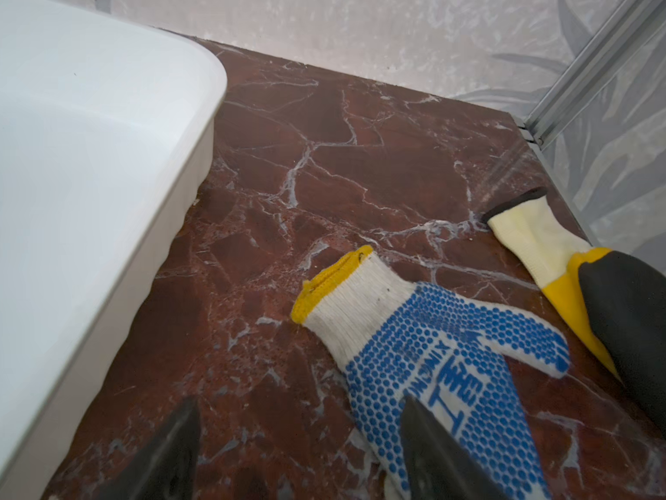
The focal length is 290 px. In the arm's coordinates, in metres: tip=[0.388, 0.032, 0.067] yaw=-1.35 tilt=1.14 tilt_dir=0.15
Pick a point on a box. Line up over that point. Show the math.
Box: at (27, 182)
Where the gripper would land: (280, 436)
Offset right in the image ≈ -0.174 m
Offset up in the image ≈ 0.126 m
Image right, in the arm's axes = (cos(yaw), sin(yaw)) = (cos(-1.35), sin(-1.35)) = (0.219, -0.976)
Image up, in the arm's axes = (-sin(yaw), cos(yaw)) = (0.976, 0.219)
Move = offset right × image right + offset up × image up = -0.174 × (0.219, -0.976) + 0.126 × (0.976, 0.219) = (0.085, 0.197) m
New position = tip + move = (0.388, 0.032) + (0.085, 0.197) = (0.473, 0.229) m
Distance to move = √(0.085² + 0.197²) = 0.215 m
Lined up already (within 0.02 m)? 0.215 ≥ 0.02, so no
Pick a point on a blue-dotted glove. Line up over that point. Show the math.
Blue-dotted glove: at (432, 353)
Where the gripper would land: (280, 436)
Offset right in the image ≈ 0.084 m
Offset up in the image ≈ 0.038 m
Image right, in the arm's axes = (cos(yaw), sin(yaw)) = (cos(-1.35), sin(-1.35)) = (0.219, -0.976)
Image up, in the arm's axes = (-sin(yaw), cos(yaw)) = (0.976, 0.219)
Move = offset right × image right + offset up × image up = 0.084 × (0.219, -0.976) + 0.038 × (0.976, 0.219) = (0.055, -0.074) m
New position = tip + move = (0.388, 0.032) + (0.055, -0.074) = (0.443, -0.042) m
Distance to move = √(0.055² + (-0.074)²) = 0.092 m
Lined up already (within 0.02 m)? 0.092 ≥ 0.02, so no
